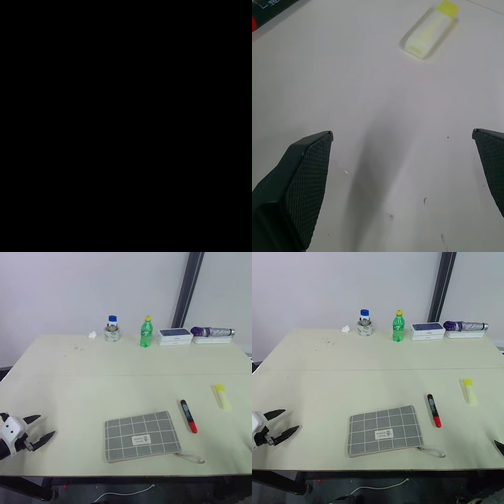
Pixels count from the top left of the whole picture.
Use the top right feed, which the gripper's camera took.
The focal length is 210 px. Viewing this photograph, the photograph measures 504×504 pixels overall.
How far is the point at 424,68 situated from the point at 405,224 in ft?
0.446

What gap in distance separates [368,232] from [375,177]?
1.25 inches

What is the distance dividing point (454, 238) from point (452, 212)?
0.014 m

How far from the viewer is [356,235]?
0.114 m

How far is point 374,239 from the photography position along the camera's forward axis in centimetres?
11.4

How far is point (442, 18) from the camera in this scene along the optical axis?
0.229 m

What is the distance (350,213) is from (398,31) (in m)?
0.183

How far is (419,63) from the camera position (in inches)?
7.69

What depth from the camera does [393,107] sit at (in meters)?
0.166

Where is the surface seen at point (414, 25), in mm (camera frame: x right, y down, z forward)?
(40, -110, 226)

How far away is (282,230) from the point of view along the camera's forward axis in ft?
0.193

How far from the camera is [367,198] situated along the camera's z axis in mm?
126

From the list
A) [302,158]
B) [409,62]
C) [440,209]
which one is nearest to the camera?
[302,158]

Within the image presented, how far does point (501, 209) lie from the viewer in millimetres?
77

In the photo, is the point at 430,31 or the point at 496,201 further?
the point at 430,31

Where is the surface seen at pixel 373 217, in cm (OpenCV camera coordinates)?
(-0.3, 5.3, 12.1)

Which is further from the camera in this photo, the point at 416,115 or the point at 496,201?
the point at 416,115
